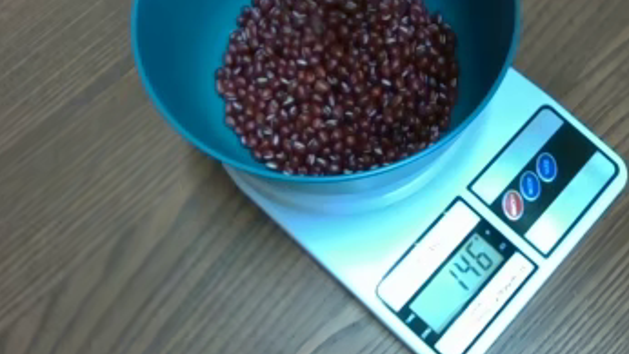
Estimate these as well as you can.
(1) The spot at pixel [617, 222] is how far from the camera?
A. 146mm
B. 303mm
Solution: B.
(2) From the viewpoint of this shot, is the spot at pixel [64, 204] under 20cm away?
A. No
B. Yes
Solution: A.
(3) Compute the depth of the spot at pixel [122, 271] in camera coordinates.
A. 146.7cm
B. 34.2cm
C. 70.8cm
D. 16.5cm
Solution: B.
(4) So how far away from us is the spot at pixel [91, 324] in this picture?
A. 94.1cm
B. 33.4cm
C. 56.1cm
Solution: B.
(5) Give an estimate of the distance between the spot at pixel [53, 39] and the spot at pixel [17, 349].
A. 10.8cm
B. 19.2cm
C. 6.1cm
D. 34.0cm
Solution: B.
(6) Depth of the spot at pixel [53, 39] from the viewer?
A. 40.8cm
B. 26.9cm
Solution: A.
